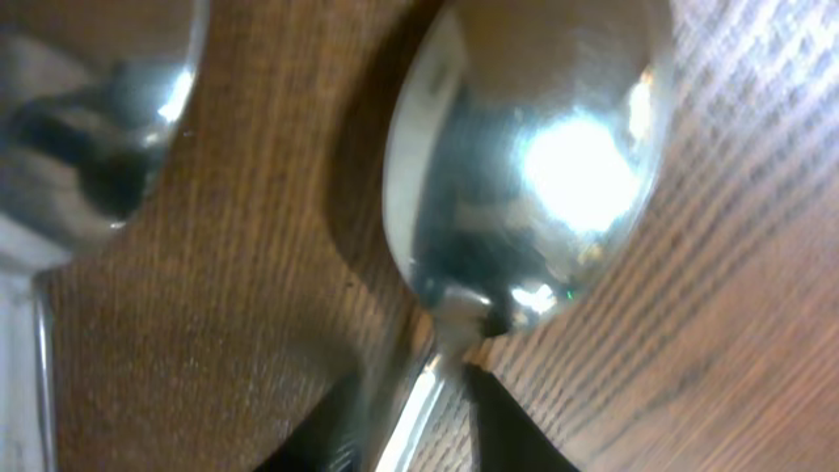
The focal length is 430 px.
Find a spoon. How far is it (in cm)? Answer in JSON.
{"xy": [531, 117], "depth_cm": 6.3}
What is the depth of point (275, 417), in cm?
10.0
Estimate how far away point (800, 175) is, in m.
0.077
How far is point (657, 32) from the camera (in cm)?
6.4
